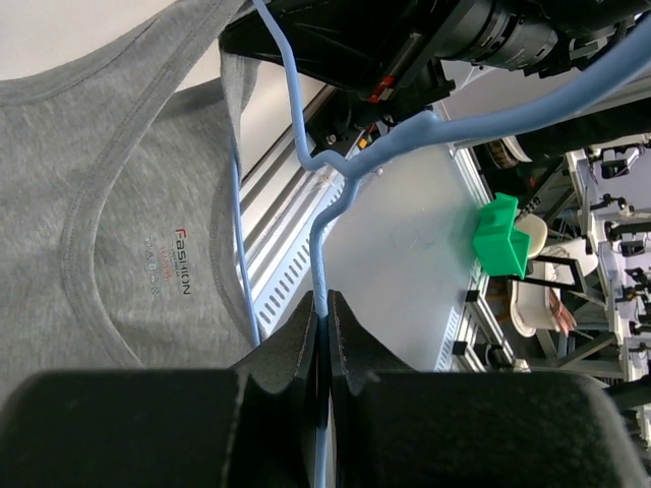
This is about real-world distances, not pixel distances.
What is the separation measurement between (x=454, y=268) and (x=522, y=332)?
2.003 meters

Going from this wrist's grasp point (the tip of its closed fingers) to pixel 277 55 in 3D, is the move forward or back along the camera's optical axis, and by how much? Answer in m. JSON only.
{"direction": "forward", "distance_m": 0.068}

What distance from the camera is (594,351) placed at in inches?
135.73

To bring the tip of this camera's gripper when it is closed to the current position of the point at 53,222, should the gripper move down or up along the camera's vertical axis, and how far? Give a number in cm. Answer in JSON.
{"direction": "up", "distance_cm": 3.5}

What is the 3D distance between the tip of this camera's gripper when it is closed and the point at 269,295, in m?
0.289

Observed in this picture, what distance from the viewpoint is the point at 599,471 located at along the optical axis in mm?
29

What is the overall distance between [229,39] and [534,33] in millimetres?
186

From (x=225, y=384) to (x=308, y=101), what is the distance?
0.527m

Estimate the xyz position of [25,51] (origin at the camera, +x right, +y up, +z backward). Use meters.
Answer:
(-0.217, 0.143, -0.285)

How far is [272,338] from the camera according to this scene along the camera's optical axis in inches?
3.76

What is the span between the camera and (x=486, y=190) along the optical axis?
101.1 centimetres

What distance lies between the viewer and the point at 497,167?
74.07 inches

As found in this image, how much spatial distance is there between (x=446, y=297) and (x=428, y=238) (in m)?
0.121

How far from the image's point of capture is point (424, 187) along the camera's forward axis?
2.430 feet

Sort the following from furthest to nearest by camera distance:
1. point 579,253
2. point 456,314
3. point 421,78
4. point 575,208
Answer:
point 575,208
point 579,253
point 456,314
point 421,78

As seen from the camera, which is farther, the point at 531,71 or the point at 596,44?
the point at 531,71

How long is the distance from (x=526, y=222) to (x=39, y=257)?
5.204 ft

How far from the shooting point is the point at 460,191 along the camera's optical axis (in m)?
0.873

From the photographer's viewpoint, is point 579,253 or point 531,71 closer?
point 531,71

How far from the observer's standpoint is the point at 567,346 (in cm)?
402.0

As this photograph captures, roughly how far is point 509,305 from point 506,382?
2669 millimetres

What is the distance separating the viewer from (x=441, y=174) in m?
0.807

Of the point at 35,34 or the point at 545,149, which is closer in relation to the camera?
the point at 35,34

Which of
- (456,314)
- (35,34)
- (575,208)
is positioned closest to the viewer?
(35,34)

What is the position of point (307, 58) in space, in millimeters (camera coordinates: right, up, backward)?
(-11, 110, -227)

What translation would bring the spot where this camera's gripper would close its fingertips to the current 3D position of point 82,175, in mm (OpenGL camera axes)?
(-163, 68, -117)

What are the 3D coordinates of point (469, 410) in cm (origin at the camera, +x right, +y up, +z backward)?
(1.1, -1.3, -3.2)
